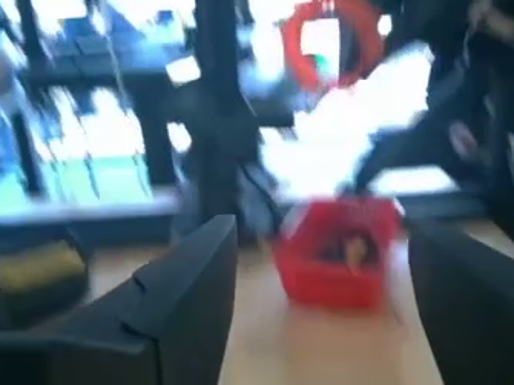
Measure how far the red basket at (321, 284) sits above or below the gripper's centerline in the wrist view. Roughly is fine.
0.23 m down

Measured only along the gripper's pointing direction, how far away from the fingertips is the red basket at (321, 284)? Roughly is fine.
0.31 m

